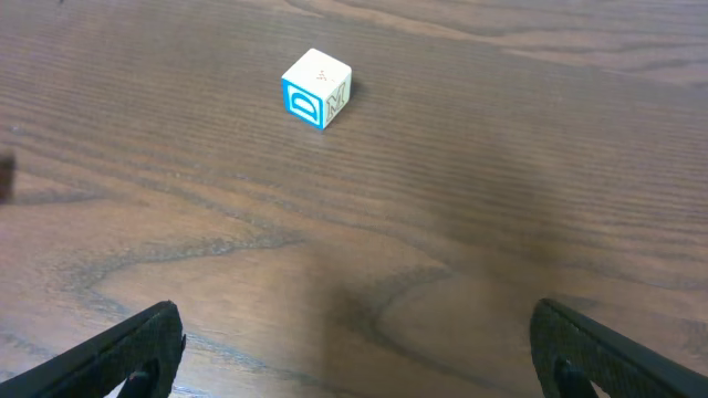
Question: Quick check: width of the plain whitish cube in cm? Roughly is fine.
Answer: 4 cm

Question: Tell me the distance from the camera to the plain whitish cube. [cm] Roughly is fine.
Answer: 21 cm

